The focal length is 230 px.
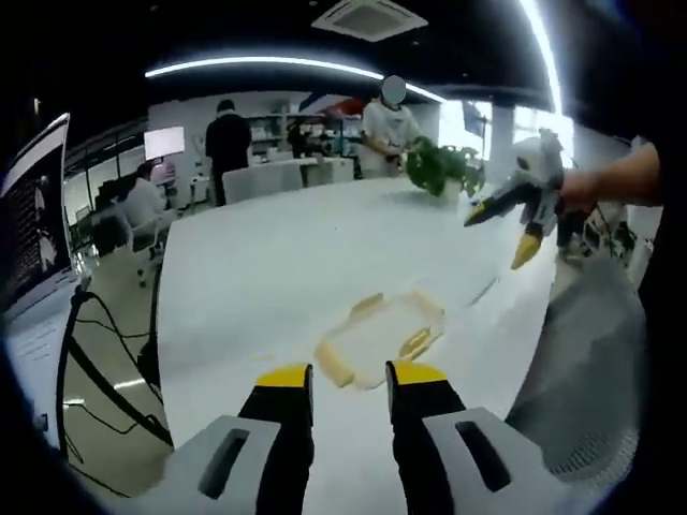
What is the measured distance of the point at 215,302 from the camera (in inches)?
14.14

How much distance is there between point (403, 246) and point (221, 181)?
225.6cm

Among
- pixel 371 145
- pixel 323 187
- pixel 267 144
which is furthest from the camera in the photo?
pixel 267 144

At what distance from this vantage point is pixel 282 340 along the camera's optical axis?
29.7cm

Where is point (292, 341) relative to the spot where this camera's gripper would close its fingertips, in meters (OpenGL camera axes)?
(-0.078, -0.067, -0.172)

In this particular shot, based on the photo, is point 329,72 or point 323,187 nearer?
point 323,187

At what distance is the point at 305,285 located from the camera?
0.414m

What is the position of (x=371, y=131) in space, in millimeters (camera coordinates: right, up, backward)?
(168, 959, -1538)

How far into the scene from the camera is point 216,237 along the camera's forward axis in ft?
2.043

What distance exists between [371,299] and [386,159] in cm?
149.4

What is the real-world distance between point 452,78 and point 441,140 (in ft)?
5.421

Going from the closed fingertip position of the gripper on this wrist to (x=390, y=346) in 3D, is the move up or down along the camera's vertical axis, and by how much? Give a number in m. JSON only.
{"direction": "down", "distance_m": 0.070}

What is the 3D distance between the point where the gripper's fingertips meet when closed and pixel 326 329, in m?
0.205

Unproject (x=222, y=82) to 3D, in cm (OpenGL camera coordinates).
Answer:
(-254.3, 351.0, -297.5)

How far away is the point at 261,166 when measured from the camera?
1.074 meters

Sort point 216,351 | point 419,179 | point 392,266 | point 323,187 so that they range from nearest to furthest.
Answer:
point 216,351 → point 392,266 → point 419,179 → point 323,187

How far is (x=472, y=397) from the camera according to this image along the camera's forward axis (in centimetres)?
20.7

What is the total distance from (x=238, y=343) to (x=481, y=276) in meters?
0.483

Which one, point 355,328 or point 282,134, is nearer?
point 355,328

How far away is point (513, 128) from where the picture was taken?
3.257 m

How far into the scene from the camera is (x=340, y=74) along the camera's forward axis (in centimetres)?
386.0

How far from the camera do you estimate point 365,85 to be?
445.7 cm

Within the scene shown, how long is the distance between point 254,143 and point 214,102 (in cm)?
142.1

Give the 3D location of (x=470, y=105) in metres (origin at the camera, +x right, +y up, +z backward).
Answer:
(1.283, 1.613, -1.761)

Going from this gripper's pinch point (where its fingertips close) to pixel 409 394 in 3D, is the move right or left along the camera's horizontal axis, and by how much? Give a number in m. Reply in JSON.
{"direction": "right", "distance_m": 0.027}

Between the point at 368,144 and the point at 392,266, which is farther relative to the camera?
the point at 368,144

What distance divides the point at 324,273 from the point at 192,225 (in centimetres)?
65.5
